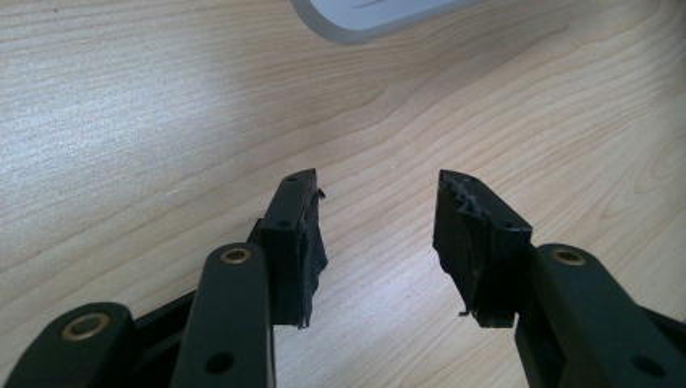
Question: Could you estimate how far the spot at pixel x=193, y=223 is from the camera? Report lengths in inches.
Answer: Roughly 4.9 inches

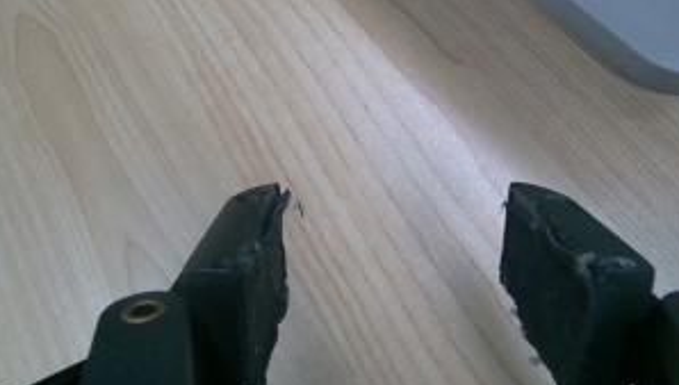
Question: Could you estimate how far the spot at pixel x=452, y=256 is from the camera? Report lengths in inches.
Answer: Roughly 5.7 inches

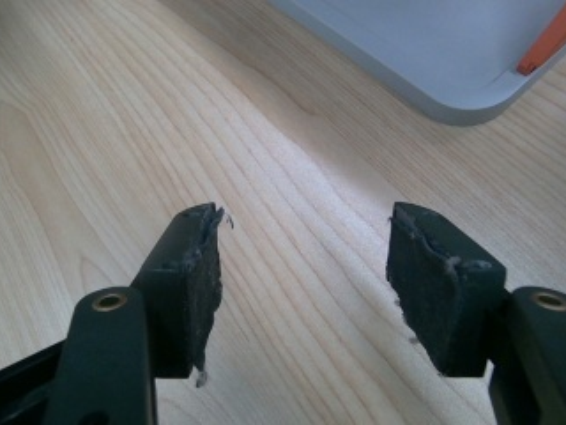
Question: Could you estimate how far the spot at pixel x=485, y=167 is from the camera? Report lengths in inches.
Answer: Roughly 6.2 inches

